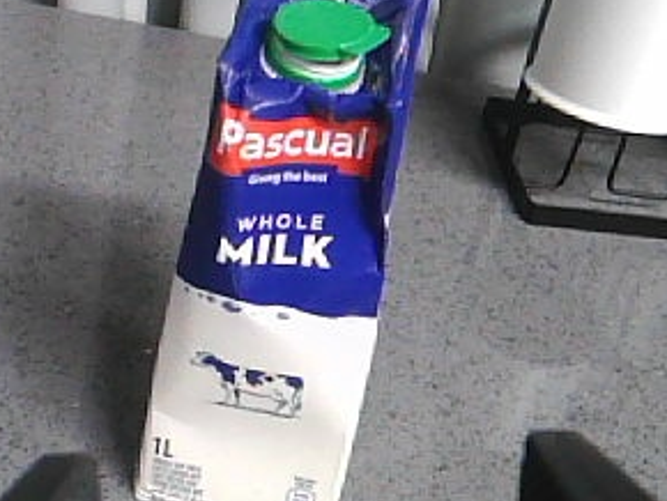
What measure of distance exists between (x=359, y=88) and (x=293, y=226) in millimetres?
48

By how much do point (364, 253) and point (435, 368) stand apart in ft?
0.592

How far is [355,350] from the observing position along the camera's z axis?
372mm

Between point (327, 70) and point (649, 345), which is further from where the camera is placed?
point (649, 345)

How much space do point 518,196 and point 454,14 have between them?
20.1 centimetres

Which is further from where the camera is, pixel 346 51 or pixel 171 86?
pixel 171 86

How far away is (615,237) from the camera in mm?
651

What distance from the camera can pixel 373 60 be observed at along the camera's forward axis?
0.335 m

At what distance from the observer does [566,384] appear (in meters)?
0.532

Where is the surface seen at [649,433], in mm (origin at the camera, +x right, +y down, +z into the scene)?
(144, 83, 514)

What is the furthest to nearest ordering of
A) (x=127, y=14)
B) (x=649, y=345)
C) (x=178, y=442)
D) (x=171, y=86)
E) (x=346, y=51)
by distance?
1. (x=127, y=14)
2. (x=171, y=86)
3. (x=649, y=345)
4. (x=178, y=442)
5. (x=346, y=51)

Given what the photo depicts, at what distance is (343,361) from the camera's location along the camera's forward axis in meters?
0.373

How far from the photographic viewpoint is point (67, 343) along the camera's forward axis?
48.9cm

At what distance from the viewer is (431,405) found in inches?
19.75

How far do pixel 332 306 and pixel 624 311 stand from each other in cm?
27.6

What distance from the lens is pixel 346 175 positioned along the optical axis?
347mm

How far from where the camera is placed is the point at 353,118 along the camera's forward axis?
1.104 feet

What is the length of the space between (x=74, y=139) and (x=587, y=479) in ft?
1.835

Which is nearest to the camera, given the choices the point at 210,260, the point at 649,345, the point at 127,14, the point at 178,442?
the point at 210,260

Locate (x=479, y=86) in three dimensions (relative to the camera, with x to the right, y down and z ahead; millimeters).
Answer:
(104, -117, 797)

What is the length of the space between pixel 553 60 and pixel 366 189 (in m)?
0.292

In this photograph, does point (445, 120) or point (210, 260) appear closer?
point (210, 260)

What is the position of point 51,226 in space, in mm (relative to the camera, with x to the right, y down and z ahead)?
(-139, -12, 558)
